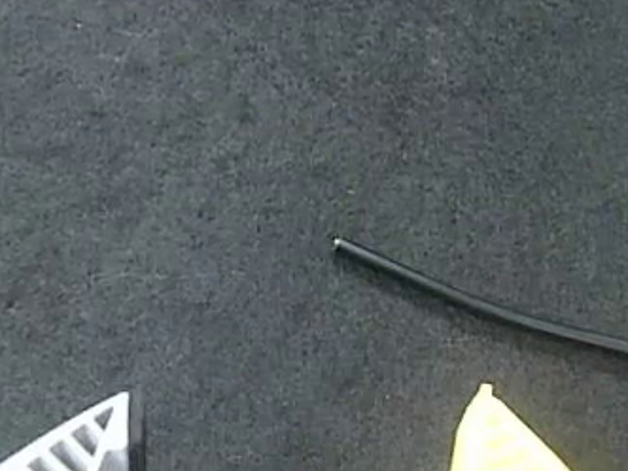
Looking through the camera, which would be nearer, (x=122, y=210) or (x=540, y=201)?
(x=122, y=210)

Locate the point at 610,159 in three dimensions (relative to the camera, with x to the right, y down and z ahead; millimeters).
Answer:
(69, -18, 220)

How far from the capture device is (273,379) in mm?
181

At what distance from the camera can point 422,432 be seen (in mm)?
184

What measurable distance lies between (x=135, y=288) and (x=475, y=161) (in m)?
0.09

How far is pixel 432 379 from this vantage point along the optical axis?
18.9 cm

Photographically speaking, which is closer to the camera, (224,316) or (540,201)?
(224,316)

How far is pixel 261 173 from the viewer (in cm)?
19.9

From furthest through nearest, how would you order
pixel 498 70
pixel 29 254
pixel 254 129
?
pixel 498 70
pixel 254 129
pixel 29 254

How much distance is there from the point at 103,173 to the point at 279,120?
0.04m

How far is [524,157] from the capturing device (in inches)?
8.47

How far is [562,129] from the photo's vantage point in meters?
0.22

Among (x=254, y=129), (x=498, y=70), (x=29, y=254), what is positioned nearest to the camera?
(x=29, y=254)

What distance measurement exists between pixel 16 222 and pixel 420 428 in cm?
9.7

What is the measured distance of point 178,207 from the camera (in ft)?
0.63

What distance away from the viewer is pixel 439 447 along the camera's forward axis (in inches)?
7.22

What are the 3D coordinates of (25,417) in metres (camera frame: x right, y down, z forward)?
(-0.058, 0.037, 0.167)

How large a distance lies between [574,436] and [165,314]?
0.09 meters

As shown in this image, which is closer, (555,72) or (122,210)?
(122,210)

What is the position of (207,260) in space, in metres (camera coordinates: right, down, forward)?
(-0.023, 0.005, 0.188)

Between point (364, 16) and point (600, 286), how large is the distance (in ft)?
0.28

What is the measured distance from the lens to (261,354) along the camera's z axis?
0.18 m
